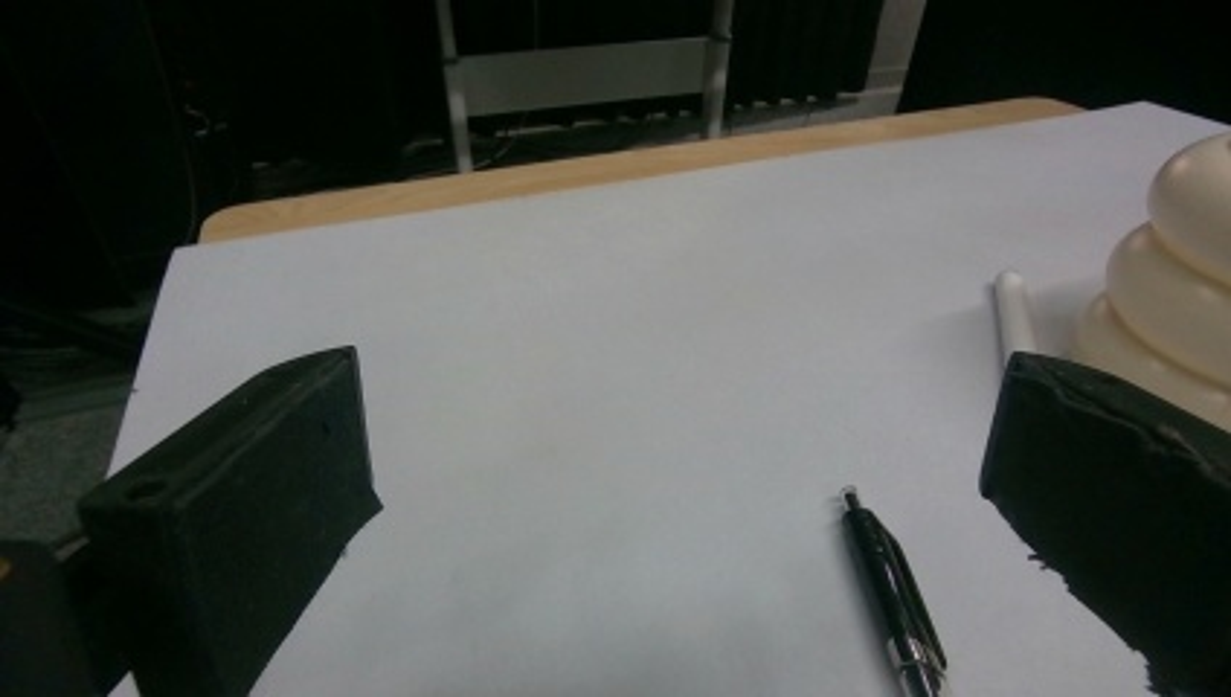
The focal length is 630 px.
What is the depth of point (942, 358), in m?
0.282
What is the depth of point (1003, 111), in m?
0.622
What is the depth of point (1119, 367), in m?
0.241
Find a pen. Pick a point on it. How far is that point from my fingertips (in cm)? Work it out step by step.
Where the fingertips would meet: at (669, 391), depth ≈ 11.4 cm
Pen: at (895, 599), depth ≈ 18.1 cm
Forward = object depth - fingertip depth = 18.1 - 11.4 = 6.7 cm
Right of the fingertips ≈ 7.1 cm
Down from the fingertips ≈ 6.5 cm
Total distance = √(forward² + right² + down²) = √(6.7² + 7.1² + 6.5²) = 11.7 cm
